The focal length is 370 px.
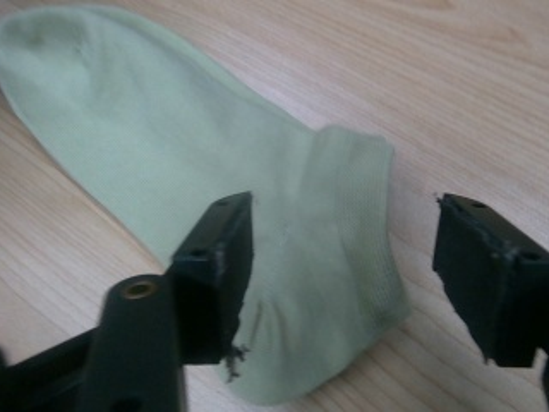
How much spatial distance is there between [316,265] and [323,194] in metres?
0.025

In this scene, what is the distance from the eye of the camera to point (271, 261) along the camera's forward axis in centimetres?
12.2

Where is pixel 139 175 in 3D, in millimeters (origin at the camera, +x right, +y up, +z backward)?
(-55, 13, -160)

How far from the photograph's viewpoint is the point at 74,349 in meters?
0.066

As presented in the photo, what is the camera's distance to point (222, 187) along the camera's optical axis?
0.483ft

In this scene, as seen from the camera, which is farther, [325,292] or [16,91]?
[16,91]

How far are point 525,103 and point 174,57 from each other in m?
0.153

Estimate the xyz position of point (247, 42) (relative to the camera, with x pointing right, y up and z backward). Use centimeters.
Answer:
(-1.2, 7.8, -17.8)

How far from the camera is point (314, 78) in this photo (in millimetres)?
168

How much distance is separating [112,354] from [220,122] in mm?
112

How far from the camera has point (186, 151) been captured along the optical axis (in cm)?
15.4

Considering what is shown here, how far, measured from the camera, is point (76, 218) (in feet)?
0.527

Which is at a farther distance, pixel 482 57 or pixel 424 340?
pixel 482 57

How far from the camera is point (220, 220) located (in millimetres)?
85

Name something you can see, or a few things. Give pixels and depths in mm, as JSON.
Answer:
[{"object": "sock", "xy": [203, 155], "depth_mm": 152}]

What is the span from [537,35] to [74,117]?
213mm

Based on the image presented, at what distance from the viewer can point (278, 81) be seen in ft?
0.557

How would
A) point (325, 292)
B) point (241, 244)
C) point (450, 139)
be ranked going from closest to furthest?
point (241, 244)
point (325, 292)
point (450, 139)
